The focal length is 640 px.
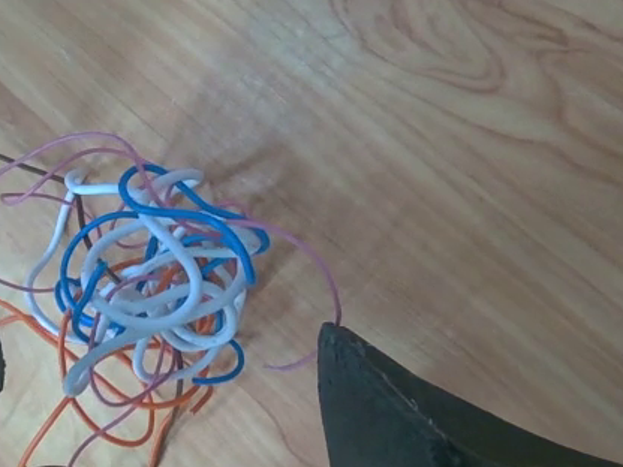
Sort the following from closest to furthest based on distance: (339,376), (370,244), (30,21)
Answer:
1. (339,376)
2. (370,244)
3. (30,21)

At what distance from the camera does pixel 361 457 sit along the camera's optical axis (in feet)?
0.366

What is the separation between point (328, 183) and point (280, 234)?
0.066 feet

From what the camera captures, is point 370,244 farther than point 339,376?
Yes

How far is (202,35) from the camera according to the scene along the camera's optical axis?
0.174m

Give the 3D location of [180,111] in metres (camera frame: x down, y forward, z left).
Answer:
(-0.035, 0.182, 0.038)

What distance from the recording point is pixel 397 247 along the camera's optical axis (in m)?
0.169

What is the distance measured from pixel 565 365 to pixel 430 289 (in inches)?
1.34

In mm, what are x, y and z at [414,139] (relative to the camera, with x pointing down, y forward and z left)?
(-22, 161, -23)

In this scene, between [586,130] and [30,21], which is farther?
[30,21]

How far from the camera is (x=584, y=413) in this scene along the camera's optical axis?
0.163 metres

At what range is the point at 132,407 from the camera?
0.214m

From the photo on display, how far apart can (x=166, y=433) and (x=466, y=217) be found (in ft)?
0.403

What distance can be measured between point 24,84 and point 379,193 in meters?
0.122

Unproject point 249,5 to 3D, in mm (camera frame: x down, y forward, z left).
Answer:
(-58, 167, 16)

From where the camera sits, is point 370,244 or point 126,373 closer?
point 370,244

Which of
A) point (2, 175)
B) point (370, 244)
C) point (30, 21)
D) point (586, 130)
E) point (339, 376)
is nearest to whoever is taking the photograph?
point (339, 376)

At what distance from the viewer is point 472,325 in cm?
16.7

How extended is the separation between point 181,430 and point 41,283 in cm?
7.3

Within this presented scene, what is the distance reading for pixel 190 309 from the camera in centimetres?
13.7

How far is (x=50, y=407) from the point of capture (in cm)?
23.5

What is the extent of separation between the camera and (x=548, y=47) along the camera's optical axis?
14.7cm

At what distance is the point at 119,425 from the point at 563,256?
0.507 ft
